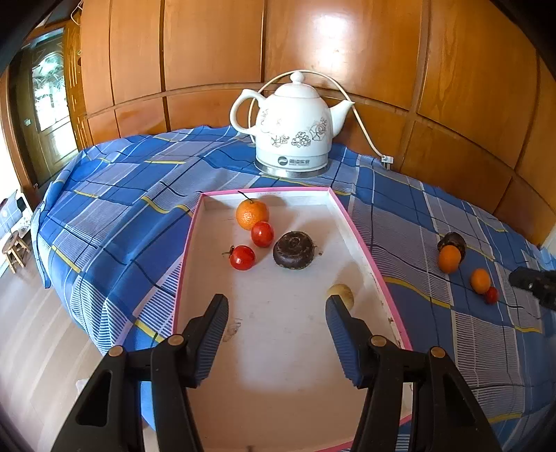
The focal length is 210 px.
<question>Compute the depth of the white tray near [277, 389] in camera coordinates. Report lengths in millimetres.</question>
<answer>139</answer>
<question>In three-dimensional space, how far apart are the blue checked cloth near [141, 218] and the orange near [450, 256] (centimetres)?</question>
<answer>44.5</answer>
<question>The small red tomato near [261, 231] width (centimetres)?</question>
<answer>2.5</answer>
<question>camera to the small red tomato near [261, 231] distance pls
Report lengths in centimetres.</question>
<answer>23.3</answer>
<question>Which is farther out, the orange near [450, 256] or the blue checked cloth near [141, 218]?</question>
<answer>blue checked cloth</answer>
